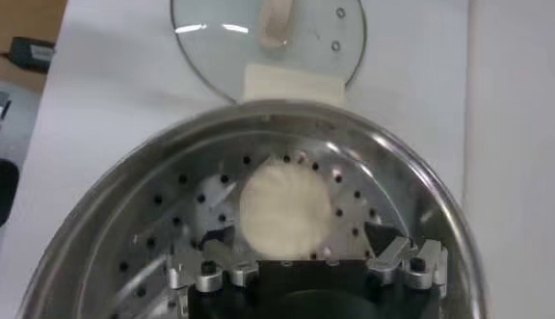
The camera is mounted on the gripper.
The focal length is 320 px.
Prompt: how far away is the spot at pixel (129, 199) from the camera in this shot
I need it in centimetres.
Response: 24.6 centimetres from the camera.

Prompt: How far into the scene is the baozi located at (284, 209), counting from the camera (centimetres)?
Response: About 27.2 centimetres from the camera.

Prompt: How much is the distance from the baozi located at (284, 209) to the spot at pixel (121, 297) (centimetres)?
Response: My estimate is 13.8 centimetres.

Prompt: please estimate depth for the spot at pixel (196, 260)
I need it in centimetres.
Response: The camera is 16.2 centimetres from the spot at pixel (196, 260).

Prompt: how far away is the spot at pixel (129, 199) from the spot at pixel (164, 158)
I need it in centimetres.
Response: About 4.3 centimetres.

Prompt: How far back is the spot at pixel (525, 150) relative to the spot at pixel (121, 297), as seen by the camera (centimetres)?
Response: The spot at pixel (525, 150) sits 19.9 centimetres further back.

